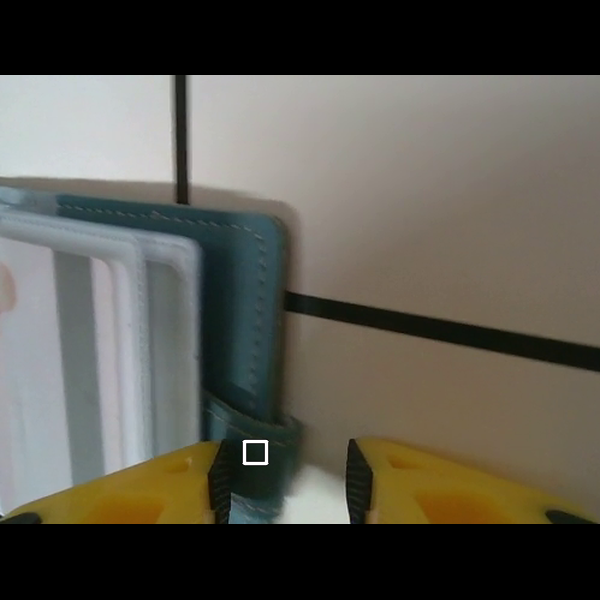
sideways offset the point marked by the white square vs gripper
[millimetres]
Left 7 mm.
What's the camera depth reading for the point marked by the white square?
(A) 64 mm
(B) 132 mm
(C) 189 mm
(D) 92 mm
(D) 92 mm
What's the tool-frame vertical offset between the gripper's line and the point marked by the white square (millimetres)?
Up 3 mm.
